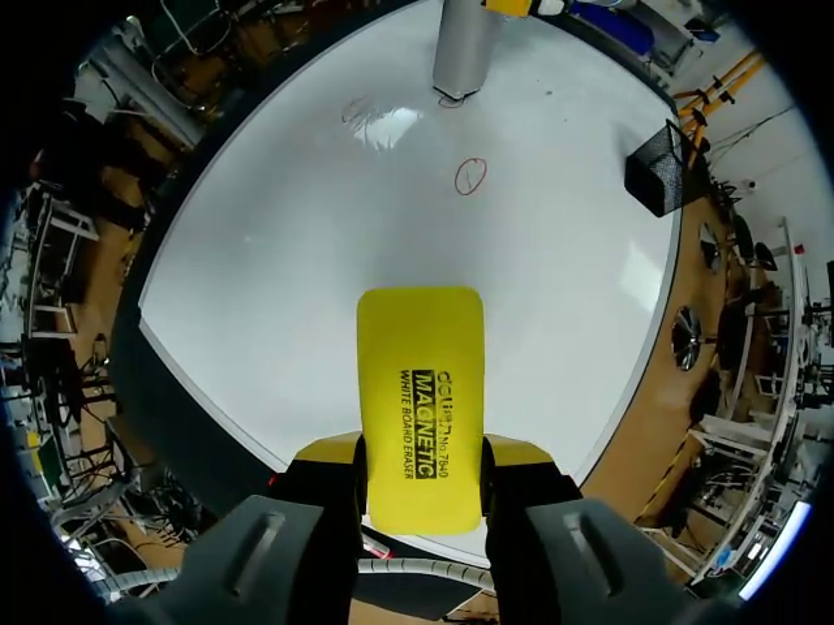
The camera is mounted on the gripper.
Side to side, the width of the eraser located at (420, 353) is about 45 millimeters.
